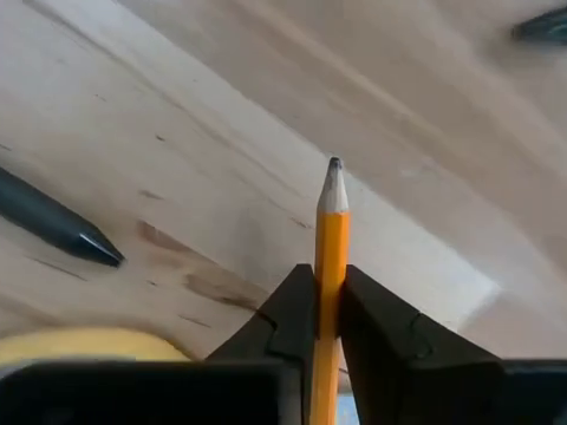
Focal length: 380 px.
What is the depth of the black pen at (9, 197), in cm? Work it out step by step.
Actual size: about 1.0 cm
Edge pixels: (0, 213), (20, 180)
Size in pixels = sqrt((20 - 0)^2 + (213 - 180)^2) = 39 px
Distance from the camera = focal length * actual size / size in pixels = 380 * 1.0 / 39 = 9.7 cm
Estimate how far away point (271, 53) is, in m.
0.096
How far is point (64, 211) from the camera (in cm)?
10.2
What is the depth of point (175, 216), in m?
0.110
